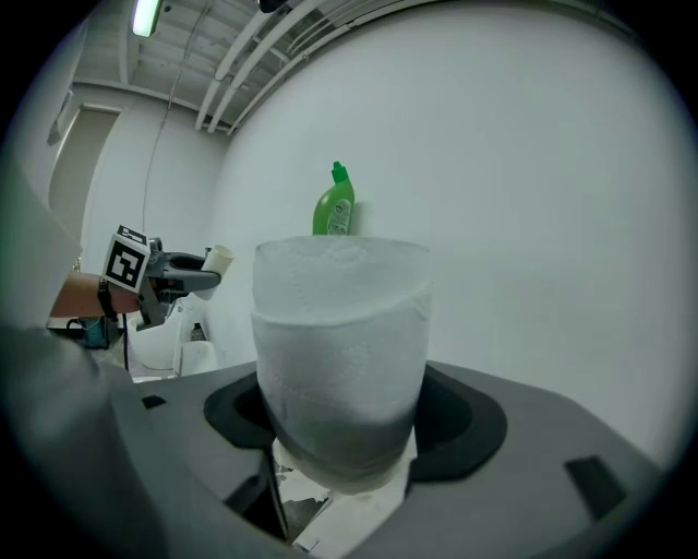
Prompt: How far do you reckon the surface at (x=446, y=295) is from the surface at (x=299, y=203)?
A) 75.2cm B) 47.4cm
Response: B)

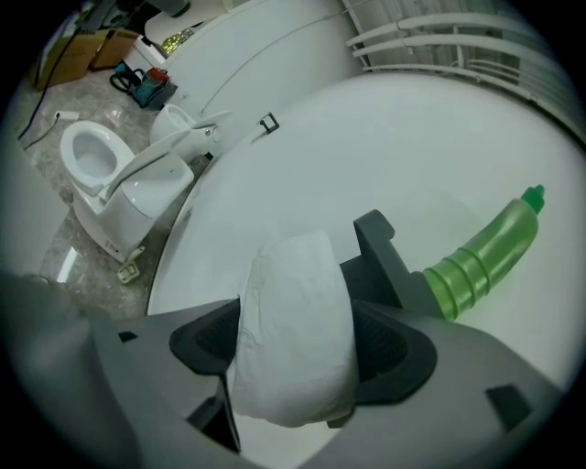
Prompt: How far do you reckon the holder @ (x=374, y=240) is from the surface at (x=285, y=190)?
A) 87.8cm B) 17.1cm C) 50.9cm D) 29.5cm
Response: D)

